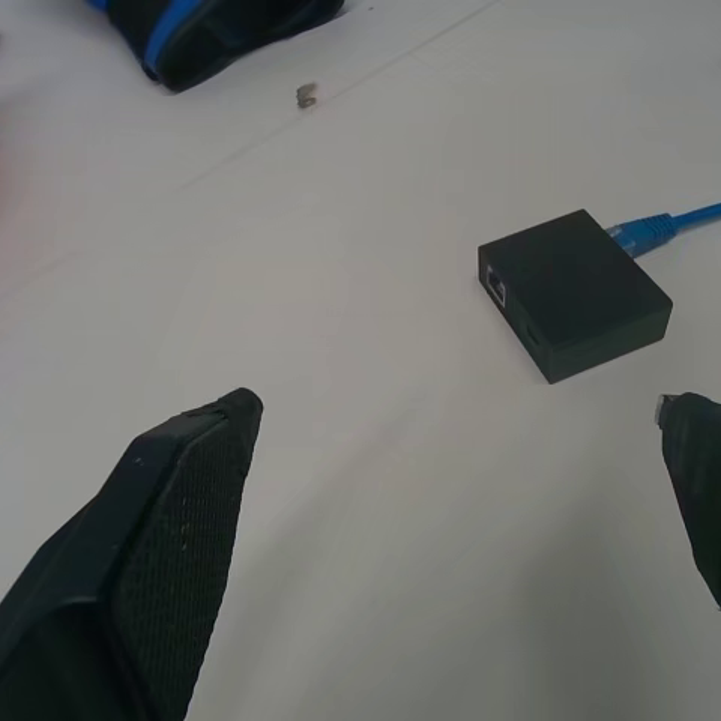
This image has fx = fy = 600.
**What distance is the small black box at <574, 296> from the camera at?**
Looks like 19.3 cm.

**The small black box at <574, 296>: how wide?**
4.6 cm, roughly.

